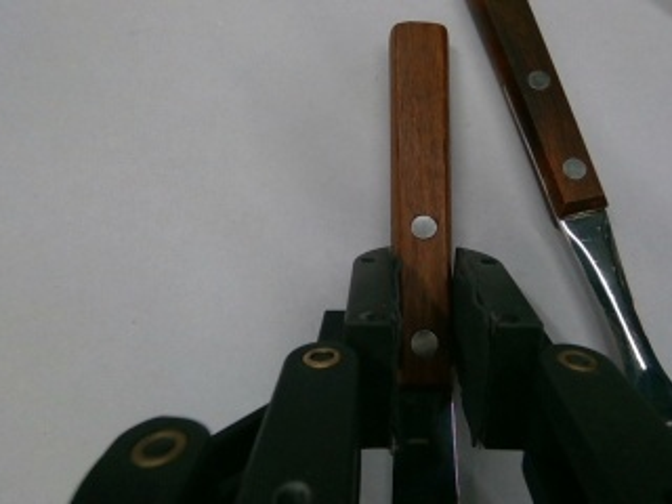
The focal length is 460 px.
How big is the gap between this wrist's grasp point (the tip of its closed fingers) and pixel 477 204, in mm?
28

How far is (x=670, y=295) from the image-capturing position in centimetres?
10.5

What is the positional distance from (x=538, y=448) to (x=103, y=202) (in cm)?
11.6

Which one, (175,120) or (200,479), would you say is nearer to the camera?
(200,479)

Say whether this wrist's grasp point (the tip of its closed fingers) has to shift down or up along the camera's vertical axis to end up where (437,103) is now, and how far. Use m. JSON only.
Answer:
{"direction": "up", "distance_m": 0.041}

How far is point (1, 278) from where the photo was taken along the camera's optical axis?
120 mm

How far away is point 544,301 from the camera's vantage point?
0.352 ft

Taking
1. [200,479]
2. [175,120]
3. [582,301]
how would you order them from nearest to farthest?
[200,479]
[582,301]
[175,120]

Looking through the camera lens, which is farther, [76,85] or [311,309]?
[76,85]

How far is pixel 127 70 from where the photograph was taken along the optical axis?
0.451 ft

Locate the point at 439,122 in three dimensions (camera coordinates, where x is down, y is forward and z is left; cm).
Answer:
(-2.8, 9.7, -2.3)

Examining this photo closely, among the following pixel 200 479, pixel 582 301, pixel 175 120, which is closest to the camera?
pixel 200 479

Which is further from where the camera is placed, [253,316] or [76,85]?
[76,85]

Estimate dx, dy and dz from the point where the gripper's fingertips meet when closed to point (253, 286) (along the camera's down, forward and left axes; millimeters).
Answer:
(0, 3, 39)

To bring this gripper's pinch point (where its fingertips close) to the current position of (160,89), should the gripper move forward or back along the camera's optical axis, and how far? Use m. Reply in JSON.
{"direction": "forward", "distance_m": 0.024}

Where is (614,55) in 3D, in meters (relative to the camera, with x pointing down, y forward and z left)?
(-0.058, 0.127, -0.082)

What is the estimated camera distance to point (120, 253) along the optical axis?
0.12 metres

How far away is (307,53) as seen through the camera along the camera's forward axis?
135 millimetres

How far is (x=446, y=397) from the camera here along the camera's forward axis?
83 millimetres

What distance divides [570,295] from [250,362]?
3.10 inches

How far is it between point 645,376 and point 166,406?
0.360 ft

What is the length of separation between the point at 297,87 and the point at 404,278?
2.81 inches

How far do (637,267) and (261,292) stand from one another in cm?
9.4

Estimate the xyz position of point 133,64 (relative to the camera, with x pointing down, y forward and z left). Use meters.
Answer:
(-0.055, 0.138, 0.059)

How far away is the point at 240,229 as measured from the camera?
0.391ft

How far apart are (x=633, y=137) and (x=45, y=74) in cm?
16.8

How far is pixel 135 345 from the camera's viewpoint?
112mm
